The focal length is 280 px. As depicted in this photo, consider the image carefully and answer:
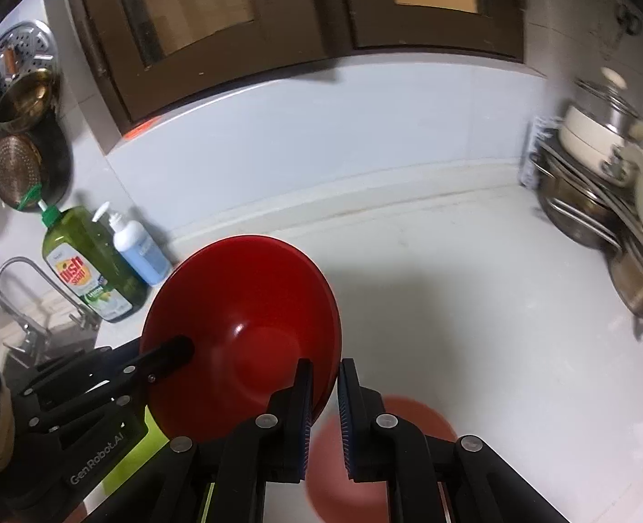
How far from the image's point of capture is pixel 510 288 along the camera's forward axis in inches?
12.08

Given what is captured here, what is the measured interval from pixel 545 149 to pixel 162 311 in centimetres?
56.1

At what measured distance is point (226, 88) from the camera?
308mm

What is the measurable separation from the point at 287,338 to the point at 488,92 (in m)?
0.456

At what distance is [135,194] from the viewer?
36.9 cm

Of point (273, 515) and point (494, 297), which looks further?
point (494, 297)

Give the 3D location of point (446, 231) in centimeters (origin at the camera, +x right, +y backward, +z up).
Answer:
(18.8, -39.3, 4.9)

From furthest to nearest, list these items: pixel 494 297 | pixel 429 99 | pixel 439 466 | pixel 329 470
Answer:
pixel 429 99, pixel 494 297, pixel 329 470, pixel 439 466

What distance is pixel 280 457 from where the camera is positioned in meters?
0.062

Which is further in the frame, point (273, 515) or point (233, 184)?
point (233, 184)

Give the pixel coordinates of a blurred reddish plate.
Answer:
(343, 502)

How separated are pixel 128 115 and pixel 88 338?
0.432 meters

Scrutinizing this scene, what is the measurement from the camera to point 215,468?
57mm

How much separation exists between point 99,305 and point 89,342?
0.505ft

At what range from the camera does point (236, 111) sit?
1.052ft

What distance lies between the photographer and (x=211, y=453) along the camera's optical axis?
6.1 cm

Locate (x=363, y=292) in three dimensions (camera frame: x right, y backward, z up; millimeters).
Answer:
(52, -348, -39)

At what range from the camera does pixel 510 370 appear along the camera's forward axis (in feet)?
0.785
